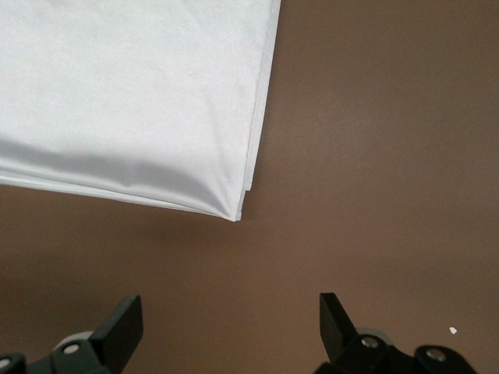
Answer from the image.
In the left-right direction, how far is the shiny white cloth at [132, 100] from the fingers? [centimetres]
left 12.3
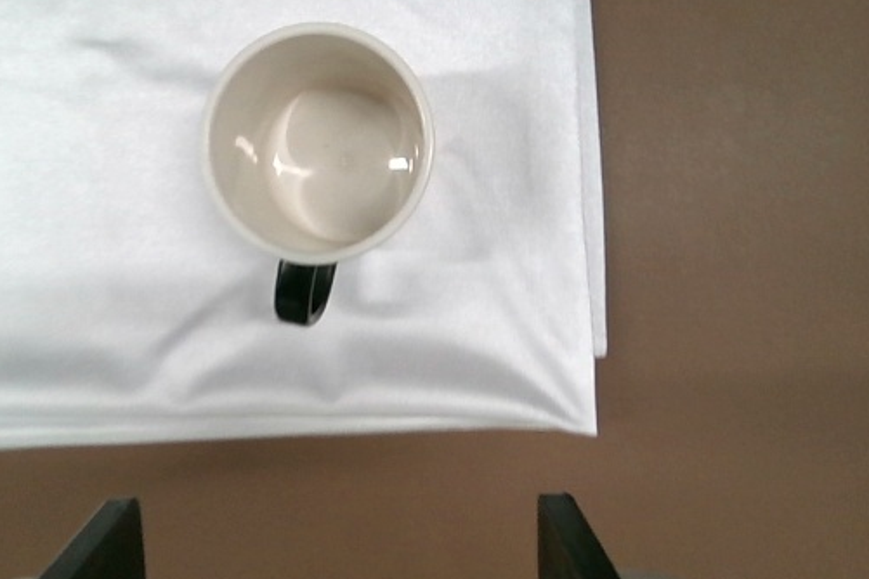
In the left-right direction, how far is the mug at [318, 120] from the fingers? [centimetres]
left 2.2
